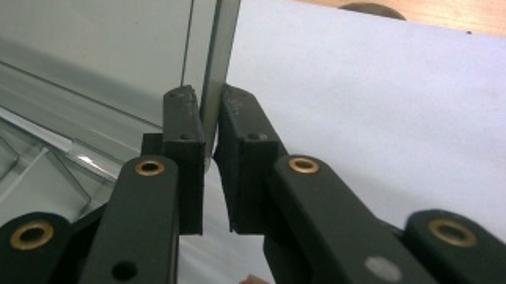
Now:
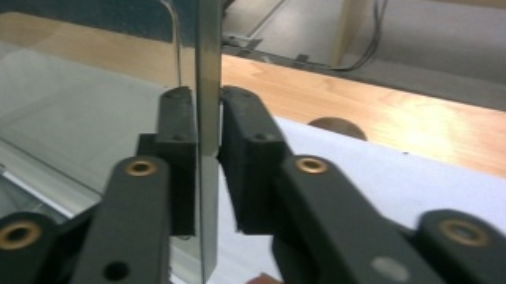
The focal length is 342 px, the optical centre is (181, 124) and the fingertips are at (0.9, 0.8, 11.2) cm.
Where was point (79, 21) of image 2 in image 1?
out of view
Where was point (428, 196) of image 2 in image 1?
[502, 84]
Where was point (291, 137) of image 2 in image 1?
[311, 23]
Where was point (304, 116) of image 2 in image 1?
[326, 1]
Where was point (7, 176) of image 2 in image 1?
out of view
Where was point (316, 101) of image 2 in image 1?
out of view
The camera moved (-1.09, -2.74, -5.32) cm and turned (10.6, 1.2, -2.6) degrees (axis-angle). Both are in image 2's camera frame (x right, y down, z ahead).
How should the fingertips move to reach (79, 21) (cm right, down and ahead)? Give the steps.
Same point in image 1: out of view, so can't triangulate
Depth by eye: about 13.3 cm
Right of the camera = (x - centre x) * depth / focal length = (79 - 181) * 13.3 / 342 = -4.0 cm
Down from the camera = (y - centre y) * depth / focal length = (21 - 124) * 13.3 / 342 = -4.0 cm
Offset = (right, down, depth) - fingertips = (-4.0, -4.0, 13.3) - (0.9, 0.8, 11.2) = (-4.9, -4.8, 2.1) cm
Between the fingers? no
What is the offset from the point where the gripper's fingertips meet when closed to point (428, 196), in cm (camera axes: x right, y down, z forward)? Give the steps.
Same point in image 1: (502, 84)
Lens distortion: small
Without the rotation = (502, 84) rotated by (-10.6, -1.2, 2.6) degrees = (489, 162)
Parallax in x = 489 - 428 = 61 px
Pixels from centre = 489 - 181 = 308 px
Depth = (focal length * move right - pixels from centre * move ahead) / parallax = (342 * (-1.09) - 308 * (-5.32)) / 61 = (-372.78 - (-1638.56)) / 61 = 1265.78 / 61 = 20.8 cm
Right of the camera: about 15.2 cm
Down from the camera: about 4.4 cm
Offset = (right, down, depth) - fingertips = (15.2, 4.4, 20.8) - (0.9, 0.8, 11.2) = (14.3, 3.6, 9.6) cm
Between the fingers? no
